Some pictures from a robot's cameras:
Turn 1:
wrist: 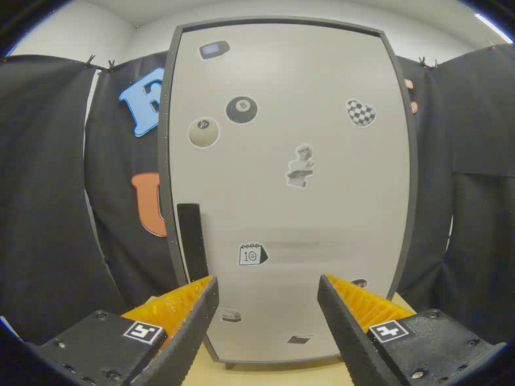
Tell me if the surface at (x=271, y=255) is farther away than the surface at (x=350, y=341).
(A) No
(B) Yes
(B)
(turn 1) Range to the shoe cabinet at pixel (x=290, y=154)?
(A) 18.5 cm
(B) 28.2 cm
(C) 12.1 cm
(B)
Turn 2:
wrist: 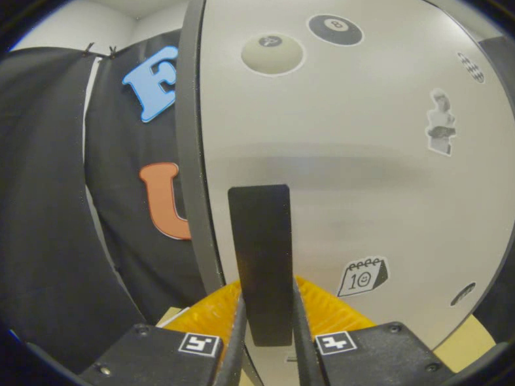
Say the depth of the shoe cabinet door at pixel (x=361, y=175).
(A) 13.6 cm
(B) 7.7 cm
(A)
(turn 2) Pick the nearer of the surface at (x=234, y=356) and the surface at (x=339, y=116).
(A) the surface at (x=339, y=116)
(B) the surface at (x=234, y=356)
(B)
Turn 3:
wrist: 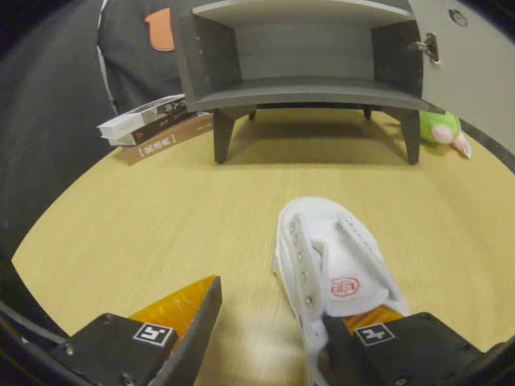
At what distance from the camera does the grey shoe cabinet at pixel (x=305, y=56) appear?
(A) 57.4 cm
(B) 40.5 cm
(B)
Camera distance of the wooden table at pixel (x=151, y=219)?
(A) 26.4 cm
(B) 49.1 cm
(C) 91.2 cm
(A)
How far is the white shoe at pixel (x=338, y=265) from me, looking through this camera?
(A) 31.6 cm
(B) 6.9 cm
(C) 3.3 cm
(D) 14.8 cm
(D)
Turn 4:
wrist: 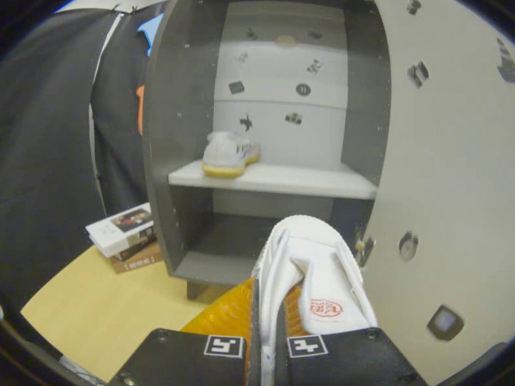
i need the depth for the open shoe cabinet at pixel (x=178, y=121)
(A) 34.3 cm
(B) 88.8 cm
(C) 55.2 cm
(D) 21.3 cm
(A)
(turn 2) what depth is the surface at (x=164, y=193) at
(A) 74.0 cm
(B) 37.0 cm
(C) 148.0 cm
(A)
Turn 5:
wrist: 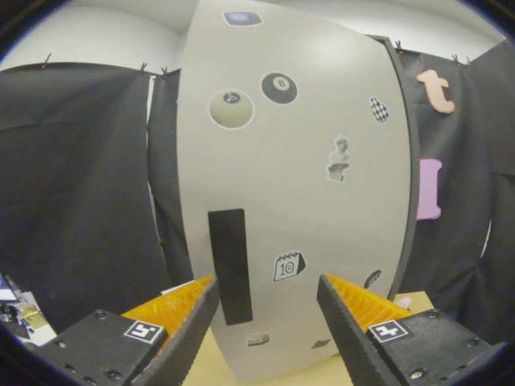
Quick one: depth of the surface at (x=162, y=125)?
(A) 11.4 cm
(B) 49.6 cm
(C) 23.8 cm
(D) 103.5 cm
(D)
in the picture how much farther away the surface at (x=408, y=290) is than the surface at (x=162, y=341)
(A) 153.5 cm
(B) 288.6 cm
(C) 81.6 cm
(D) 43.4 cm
(C)
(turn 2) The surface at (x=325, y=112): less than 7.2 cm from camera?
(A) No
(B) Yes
(A)
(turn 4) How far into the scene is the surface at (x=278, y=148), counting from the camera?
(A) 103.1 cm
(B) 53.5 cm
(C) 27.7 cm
(B)
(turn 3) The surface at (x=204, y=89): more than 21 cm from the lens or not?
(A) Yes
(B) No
(A)
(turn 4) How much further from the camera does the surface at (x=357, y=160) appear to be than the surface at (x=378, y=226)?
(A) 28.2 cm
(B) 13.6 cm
(B)
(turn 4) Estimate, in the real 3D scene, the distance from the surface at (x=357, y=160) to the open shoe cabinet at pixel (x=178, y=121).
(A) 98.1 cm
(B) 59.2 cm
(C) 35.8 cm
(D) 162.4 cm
(C)
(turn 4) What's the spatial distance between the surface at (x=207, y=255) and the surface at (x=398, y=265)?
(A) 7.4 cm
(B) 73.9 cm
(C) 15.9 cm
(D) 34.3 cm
(D)
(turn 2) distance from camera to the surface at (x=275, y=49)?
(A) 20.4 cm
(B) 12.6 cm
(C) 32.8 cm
(B)
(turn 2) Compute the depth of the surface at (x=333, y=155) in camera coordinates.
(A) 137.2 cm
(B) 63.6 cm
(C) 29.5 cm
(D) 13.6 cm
(D)
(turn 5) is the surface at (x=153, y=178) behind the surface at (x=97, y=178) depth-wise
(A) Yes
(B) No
(A)
